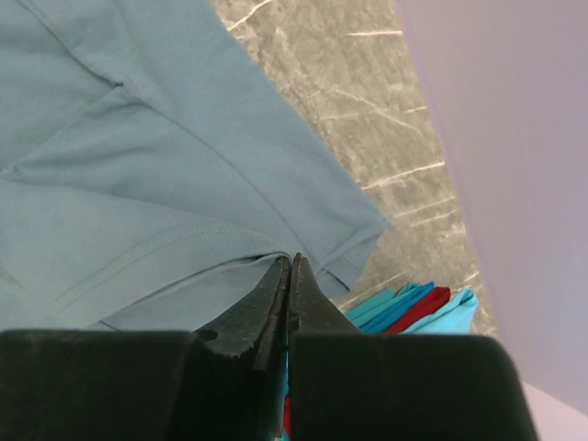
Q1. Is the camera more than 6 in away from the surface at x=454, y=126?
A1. yes

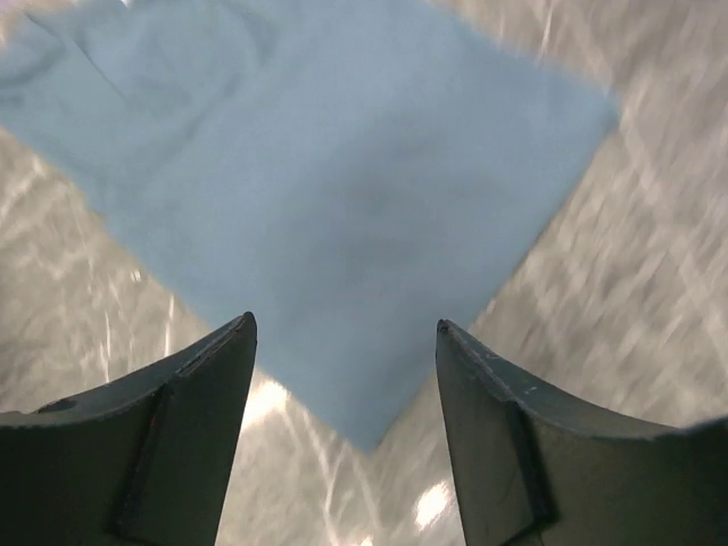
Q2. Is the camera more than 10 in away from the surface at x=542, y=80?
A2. yes

